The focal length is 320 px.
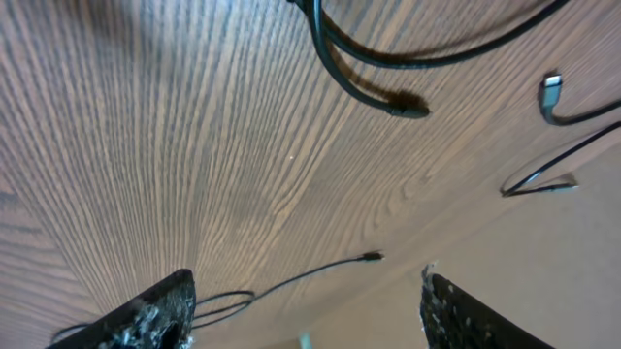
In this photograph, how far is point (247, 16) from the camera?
114mm

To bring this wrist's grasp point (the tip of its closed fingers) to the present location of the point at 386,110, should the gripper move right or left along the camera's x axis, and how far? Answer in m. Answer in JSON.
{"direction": "right", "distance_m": 0.042}

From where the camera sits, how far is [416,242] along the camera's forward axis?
1.539 feet

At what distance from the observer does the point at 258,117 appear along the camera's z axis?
15.8cm

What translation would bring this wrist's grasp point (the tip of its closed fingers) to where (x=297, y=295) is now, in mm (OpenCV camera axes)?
(-24, 173, 445)

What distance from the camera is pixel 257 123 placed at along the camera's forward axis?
16.2 centimetres

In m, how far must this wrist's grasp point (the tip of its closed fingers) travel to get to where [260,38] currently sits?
0.093

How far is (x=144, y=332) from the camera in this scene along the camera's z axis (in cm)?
7.0

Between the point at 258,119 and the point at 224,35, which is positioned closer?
the point at 224,35

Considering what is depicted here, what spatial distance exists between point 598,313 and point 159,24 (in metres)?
0.541

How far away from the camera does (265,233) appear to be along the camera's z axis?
0.917ft

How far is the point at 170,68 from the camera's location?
122mm

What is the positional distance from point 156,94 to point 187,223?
122mm

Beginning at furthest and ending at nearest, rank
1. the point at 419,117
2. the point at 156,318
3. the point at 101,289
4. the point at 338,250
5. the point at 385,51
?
the point at 338,250, the point at 101,289, the point at 419,117, the point at 385,51, the point at 156,318

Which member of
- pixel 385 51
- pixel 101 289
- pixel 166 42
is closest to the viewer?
pixel 166 42

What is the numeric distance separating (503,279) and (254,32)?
1.773 ft

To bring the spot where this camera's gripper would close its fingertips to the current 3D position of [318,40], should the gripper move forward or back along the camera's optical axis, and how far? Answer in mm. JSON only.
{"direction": "forward", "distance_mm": 28}

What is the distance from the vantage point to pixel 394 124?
0.198 metres

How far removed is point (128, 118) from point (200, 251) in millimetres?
166

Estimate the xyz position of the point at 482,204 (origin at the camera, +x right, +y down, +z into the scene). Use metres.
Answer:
(0.217, 0.037, 0.397)

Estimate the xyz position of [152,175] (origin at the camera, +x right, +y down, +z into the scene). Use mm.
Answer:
(-87, 0, 172)

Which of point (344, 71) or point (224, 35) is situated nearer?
point (224, 35)

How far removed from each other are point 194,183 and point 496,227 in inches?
19.01

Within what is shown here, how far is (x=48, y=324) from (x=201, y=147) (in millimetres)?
312

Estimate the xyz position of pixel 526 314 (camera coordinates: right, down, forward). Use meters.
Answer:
(0.319, 0.207, 0.462)

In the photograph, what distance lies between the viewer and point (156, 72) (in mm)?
122

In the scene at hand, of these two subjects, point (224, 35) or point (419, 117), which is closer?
point (224, 35)
